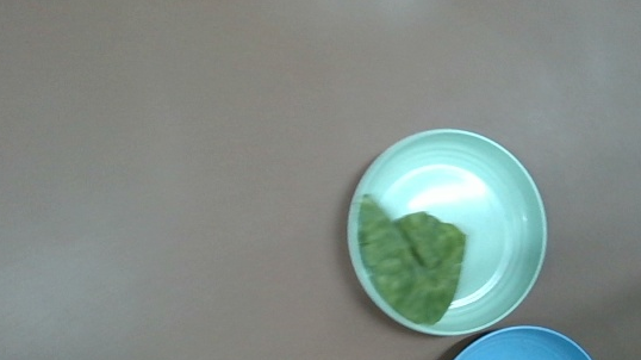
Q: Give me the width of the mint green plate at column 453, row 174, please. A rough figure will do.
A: roughly 21 centimeters
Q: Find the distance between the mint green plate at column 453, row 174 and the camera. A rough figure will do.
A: roughly 48 centimeters
